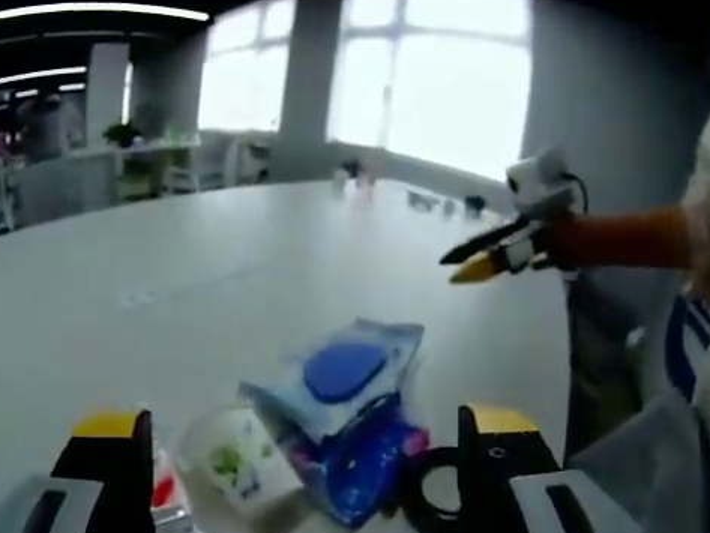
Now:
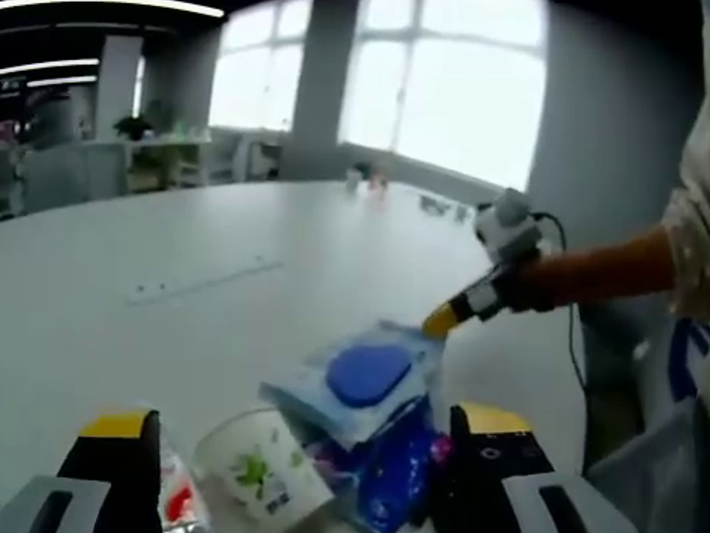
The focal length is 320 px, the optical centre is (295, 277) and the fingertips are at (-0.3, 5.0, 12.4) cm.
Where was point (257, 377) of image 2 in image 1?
[237, 376]
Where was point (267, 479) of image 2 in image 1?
[241, 469]
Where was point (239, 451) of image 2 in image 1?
[215, 443]
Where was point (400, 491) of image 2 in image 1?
[370, 482]
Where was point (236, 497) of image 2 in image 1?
[214, 486]
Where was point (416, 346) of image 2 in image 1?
[391, 343]
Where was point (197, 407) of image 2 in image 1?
[183, 404]
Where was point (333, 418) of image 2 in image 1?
[306, 413]
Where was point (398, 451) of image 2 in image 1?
[370, 444]
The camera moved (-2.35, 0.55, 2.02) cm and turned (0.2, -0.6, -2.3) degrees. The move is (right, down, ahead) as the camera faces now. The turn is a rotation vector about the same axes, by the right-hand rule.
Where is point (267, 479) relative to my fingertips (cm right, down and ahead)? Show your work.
Match in image 1: (241, 469)
Lens distortion: too large to triangulate
Estimated depth ~ 16.6 cm
Right of the camera ~ -1.7 cm
Down from the camera ~ 12.3 cm
From the fingertips = (right, down, depth) - fingertips = (-1.7, 12.3, 16.6) - (-0.3, 5.0, 12.4) = (-1.4, 7.3, 4.2) cm
If I closed now, would that point be between the fingertips? no
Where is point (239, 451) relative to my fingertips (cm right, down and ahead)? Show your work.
Match in image 1: (215, 443)
Lens distortion: too large to triangulate
Estimated depth ~ 17.9 cm
Right of the camera ~ -3.6 cm
Down from the camera ~ 11.0 cm
From the fingertips = (right, down, depth) - fingertips = (-3.6, 11.0, 17.9) - (-0.3, 5.0, 12.4) = (-3.3, 6.0, 5.5) cm
If I closed now, would that point be between the fingertips? no
